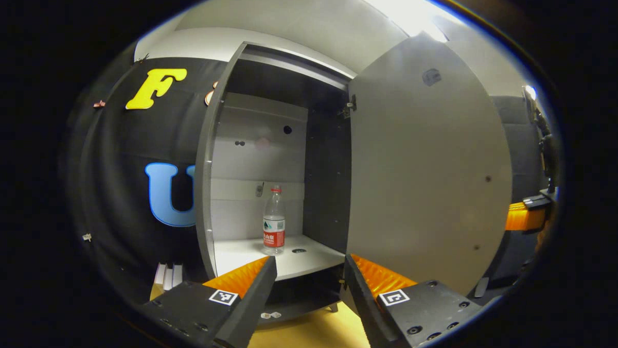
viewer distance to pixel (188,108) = 563 millimeters.
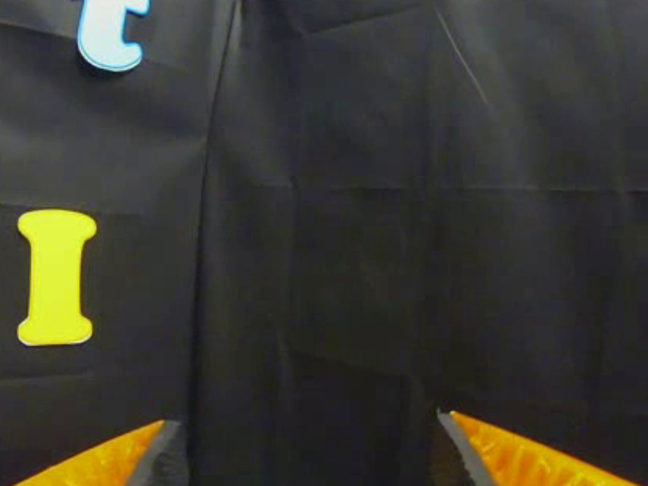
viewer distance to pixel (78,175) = 838 millimeters.
